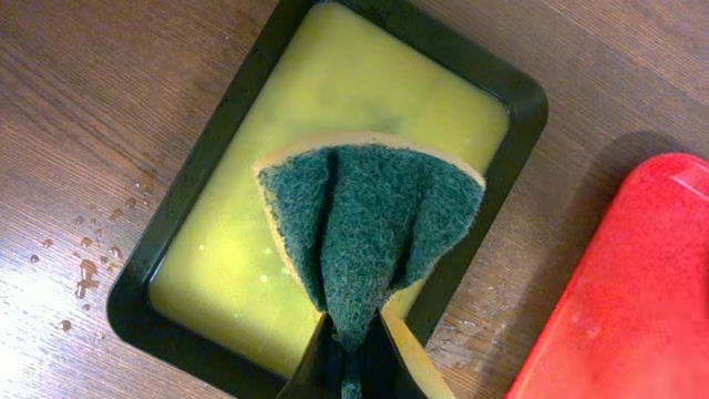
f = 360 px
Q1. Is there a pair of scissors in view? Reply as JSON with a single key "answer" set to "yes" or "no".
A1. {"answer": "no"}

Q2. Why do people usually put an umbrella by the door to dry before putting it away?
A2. Letting it dry first helps stop it from getting musty or mouldy.

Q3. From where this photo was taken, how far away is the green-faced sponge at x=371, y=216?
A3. 8.5 cm

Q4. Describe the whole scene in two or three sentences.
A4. A dark rectangular tray holding cloudy yellow-green liquid sits on a brown wood-grain surface. Above it, a black gripper squeezes a folded sponge with a dark green scouring side and a yellow side. A smooth red object is partly visible on the right, and a few drops of liquid are on the surface to the left.

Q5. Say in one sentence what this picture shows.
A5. A black gripper is pinching a green and yellow sponge above a dark tray on a wooden surface.

